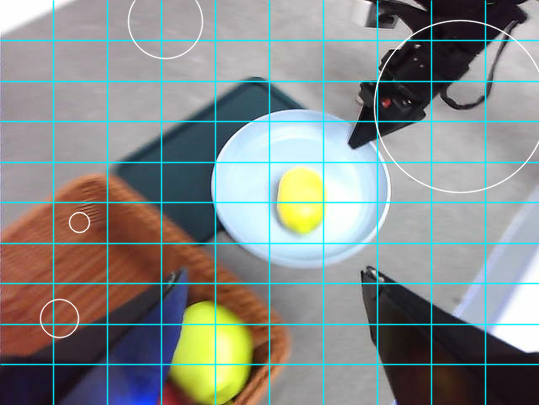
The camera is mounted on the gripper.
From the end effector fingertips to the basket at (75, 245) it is 377 mm.
